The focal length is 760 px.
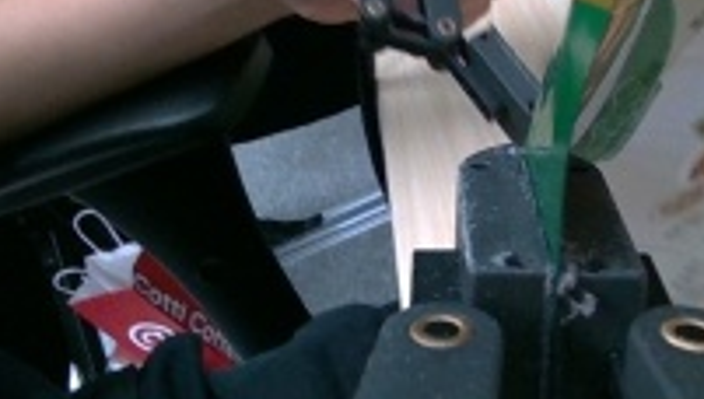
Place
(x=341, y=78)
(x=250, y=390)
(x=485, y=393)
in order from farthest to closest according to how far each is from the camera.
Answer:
(x=341, y=78) → (x=250, y=390) → (x=485, y=393)

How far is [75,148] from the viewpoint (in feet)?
1.41

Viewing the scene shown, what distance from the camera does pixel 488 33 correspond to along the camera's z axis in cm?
21.6

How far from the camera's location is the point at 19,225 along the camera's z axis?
4.314ft

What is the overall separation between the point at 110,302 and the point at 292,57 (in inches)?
19.12

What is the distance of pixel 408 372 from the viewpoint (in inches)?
2.55

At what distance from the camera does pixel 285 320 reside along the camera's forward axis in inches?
22.34

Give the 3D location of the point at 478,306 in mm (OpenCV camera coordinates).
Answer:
(13, 11, 77)

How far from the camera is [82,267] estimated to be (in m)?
1.26

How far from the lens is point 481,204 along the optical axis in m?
0.09

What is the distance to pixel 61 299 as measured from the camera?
4.196 feet

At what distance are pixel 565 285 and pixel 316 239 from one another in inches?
55.87

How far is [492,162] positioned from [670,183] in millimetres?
63

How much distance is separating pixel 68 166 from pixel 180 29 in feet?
0.38

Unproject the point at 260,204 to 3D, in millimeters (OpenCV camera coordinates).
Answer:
(-176, 8, 1561)

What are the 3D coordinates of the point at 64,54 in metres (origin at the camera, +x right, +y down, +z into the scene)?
(-0.143, -0.074, 0.400)

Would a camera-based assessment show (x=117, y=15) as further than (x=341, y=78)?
No

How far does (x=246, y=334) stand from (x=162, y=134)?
20.7 centimetres

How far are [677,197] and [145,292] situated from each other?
44.64 inches

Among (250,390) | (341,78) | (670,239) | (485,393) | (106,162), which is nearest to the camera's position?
(485,393)

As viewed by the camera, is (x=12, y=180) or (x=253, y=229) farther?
(x=253, y=229)

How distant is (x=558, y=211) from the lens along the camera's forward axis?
0.08 metres
